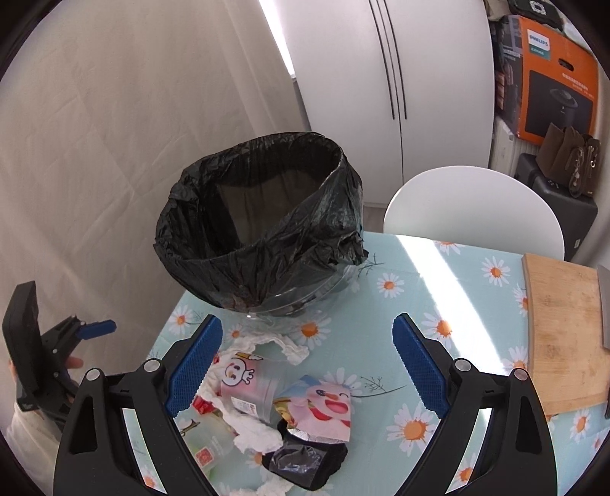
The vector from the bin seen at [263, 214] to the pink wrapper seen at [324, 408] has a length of 31.5cm.
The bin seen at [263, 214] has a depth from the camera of 40.0cm.
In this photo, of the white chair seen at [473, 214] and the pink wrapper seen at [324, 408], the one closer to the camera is the pink wrapper.
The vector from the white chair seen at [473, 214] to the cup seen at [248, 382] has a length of 44.3cm.
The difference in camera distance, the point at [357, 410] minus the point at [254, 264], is 4.5cm.
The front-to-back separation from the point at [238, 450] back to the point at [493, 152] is 60.5cm.
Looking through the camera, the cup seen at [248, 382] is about 20.5cm away.
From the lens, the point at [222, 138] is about 69.2cm away.
